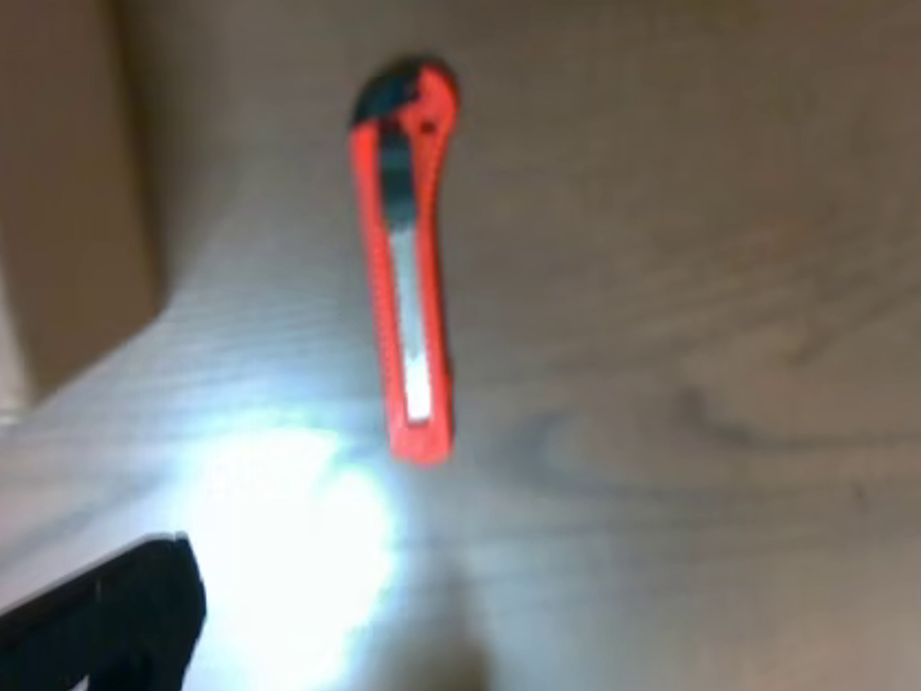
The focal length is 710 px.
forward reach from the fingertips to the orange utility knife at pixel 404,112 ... 7 inches
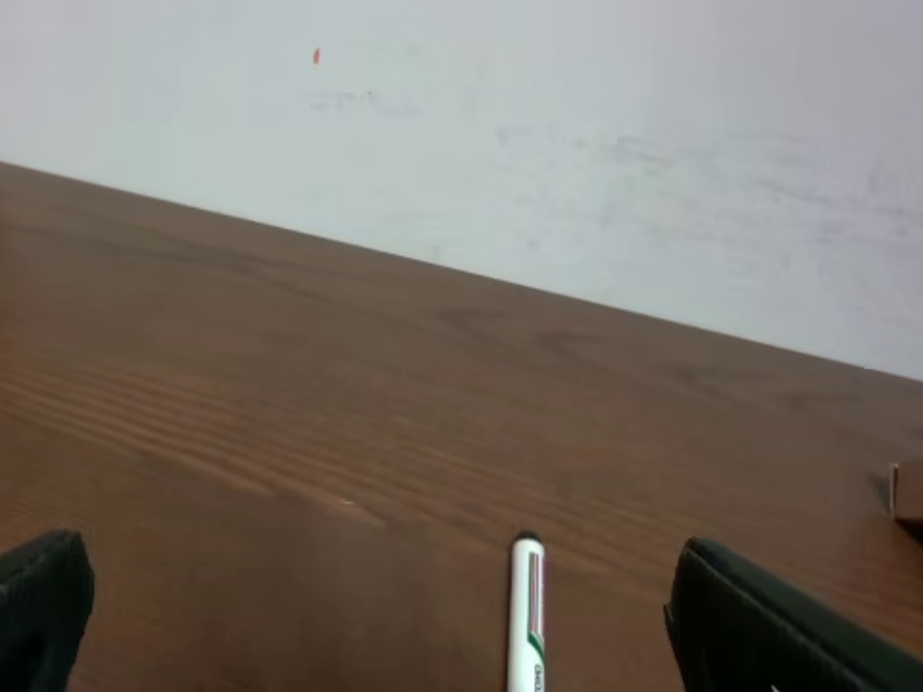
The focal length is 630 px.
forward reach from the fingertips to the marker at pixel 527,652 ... 4 inches
